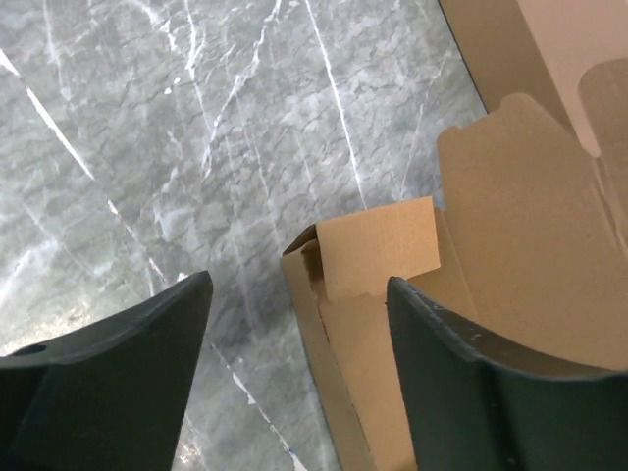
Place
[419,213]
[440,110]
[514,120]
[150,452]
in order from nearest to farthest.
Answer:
[150,452], [514,120], [419,213], [440,110]

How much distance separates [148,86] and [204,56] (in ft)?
0.151

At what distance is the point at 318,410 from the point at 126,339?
0.625 feet

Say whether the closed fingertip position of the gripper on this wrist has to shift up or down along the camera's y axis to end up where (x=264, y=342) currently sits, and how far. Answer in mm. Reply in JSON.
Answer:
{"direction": "down", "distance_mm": 48}

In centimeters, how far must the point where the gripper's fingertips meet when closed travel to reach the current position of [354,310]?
12.5

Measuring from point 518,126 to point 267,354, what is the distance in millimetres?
196

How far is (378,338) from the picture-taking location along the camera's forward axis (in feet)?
0.883

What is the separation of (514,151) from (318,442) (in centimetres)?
21.0

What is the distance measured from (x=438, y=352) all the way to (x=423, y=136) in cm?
27.3

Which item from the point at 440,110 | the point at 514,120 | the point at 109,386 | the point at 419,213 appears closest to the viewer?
the point at 109,386

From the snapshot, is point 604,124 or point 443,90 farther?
point 443,90

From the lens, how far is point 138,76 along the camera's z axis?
0.796 ft

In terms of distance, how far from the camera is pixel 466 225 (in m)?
0.245

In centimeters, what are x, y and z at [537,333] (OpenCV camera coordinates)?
(13.0, 5.5, 22.1)

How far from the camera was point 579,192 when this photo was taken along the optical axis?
19.3cm

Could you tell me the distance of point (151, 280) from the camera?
222 mm

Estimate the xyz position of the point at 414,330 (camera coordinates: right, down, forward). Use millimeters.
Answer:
(29, 26, 108)

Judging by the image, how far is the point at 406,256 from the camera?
0.237 meters

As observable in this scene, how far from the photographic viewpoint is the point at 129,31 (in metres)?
0.246

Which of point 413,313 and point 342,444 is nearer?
point 413,313

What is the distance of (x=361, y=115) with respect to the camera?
30.6cm

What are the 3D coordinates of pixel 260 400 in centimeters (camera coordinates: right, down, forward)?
(-3.2, 9.9, 23.3)

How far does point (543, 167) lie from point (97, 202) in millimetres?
247

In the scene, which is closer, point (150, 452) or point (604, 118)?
point (150, 452)

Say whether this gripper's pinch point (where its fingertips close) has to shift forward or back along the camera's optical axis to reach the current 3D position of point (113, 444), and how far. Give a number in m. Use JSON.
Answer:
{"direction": "back", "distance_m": 0.069}

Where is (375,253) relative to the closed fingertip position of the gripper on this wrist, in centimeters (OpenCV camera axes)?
(4.3, -0.8, 7.7)

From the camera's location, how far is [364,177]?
0.295m
